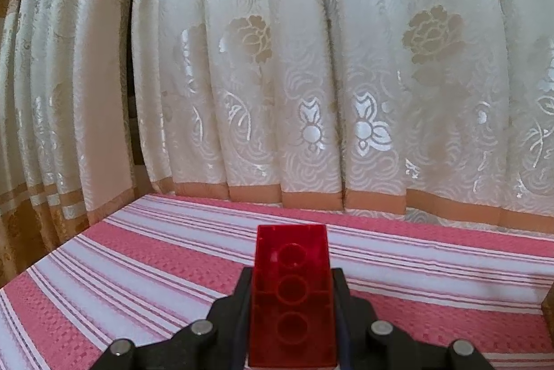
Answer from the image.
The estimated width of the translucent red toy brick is 3.1 centimeters.
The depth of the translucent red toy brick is 10.2 centimeters.
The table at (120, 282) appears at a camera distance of 25.6 centimeters.
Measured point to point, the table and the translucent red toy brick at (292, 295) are 25.2 centimeters apart.
